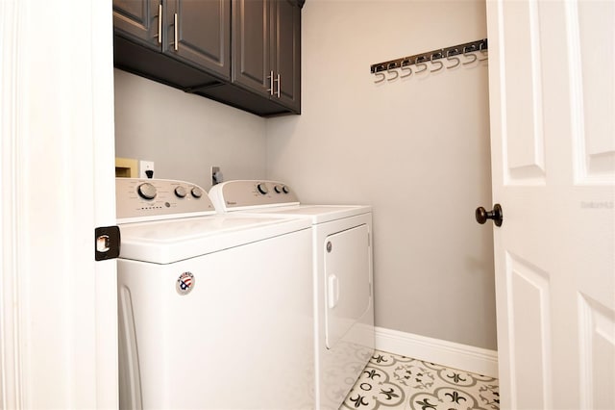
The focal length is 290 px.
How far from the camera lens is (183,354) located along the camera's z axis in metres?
0.65

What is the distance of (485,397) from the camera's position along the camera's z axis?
1487mm

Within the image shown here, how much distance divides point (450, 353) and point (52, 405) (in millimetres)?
1883

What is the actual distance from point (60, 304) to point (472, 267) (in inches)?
72.5

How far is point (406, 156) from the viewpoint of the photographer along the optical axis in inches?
73.9

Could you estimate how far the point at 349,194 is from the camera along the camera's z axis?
2.05 m

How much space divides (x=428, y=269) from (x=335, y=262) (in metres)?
0.77

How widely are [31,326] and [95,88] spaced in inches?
17.4

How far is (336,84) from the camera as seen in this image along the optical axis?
207cm

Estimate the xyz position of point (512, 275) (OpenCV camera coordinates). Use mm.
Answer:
(586, 202, 837)

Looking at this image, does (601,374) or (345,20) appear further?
(345,20)

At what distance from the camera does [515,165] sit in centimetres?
81

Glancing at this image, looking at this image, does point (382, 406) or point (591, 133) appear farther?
point (382, 406)

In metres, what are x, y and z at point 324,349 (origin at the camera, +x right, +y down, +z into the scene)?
(0.07, 0.61, 1.24)

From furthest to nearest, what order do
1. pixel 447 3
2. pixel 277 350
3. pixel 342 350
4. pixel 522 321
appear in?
1. pixel 447 3
2. pixel 342 350
3. pixel 277 350
4. pixel 522 321

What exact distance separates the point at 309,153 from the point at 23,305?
185 centimetres

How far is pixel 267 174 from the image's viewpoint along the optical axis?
2373mm

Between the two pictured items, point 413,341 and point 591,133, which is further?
point 413,341

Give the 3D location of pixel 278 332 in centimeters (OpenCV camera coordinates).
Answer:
(-10, 42, 96)

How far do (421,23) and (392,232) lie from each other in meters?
1.32

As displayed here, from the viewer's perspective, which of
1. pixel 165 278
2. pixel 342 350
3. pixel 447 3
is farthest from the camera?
pixel 447 3

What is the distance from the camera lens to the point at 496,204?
3.12ft

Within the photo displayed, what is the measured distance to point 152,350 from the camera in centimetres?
63
